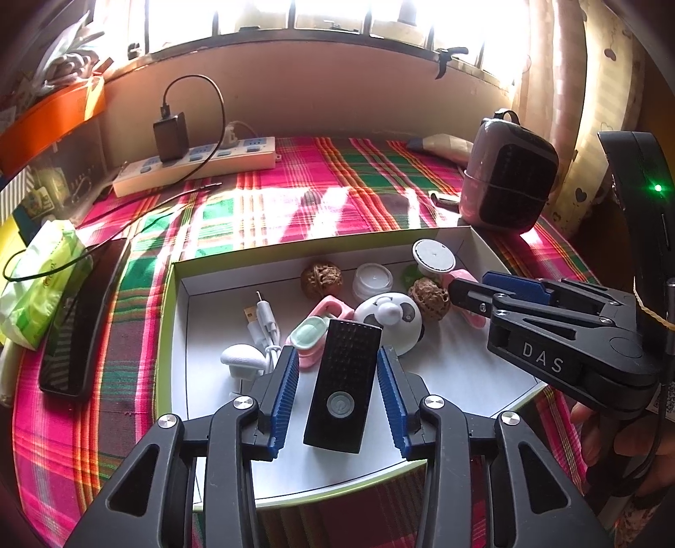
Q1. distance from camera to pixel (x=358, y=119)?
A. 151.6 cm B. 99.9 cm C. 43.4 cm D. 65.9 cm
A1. C

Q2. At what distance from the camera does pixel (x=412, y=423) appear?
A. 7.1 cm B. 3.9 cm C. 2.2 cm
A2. A

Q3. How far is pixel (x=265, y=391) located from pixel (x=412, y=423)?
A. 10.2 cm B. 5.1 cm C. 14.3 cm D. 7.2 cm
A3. B

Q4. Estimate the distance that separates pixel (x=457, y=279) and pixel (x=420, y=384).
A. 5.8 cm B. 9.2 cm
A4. B

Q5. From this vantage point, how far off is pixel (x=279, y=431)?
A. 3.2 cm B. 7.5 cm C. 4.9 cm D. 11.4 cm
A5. B

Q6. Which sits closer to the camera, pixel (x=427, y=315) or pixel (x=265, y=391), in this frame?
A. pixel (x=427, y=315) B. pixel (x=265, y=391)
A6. B

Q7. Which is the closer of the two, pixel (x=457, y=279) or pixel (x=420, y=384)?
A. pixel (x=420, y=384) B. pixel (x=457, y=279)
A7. A

